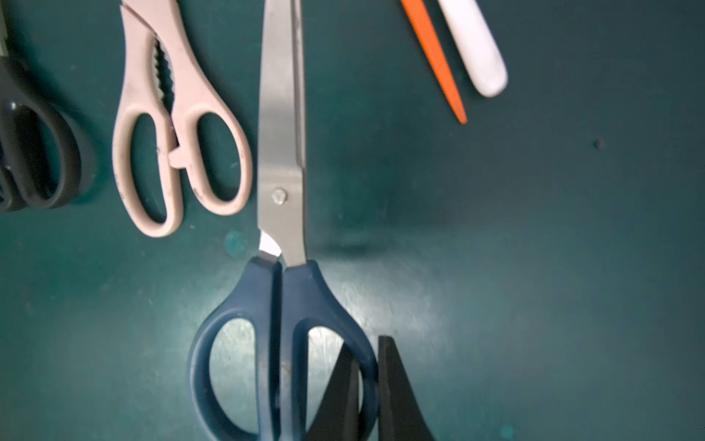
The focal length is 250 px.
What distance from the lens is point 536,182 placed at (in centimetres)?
14.7

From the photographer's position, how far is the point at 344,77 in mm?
139

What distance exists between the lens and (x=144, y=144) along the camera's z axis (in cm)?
14.4

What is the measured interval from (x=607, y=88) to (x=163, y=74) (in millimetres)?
248

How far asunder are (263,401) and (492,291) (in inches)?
5.52

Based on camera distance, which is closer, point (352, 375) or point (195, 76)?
point (352, 375)

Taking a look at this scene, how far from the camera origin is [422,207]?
0.15 metres

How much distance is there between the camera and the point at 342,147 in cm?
14.3

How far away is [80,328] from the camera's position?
164 mm

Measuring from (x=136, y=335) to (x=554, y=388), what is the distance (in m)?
0.28

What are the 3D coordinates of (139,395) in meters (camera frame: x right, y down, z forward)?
(-0.148, 0.114, 0.171)

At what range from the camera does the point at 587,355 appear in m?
0.16

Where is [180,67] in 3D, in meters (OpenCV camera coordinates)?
(-0.091, -0.073, 0.129)

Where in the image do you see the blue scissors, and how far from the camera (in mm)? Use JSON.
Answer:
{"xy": [243, 305], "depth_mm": 85}

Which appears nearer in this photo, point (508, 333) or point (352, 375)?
point (352, 375)

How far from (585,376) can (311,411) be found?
0.19 metres

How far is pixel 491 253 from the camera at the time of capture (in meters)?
0.15
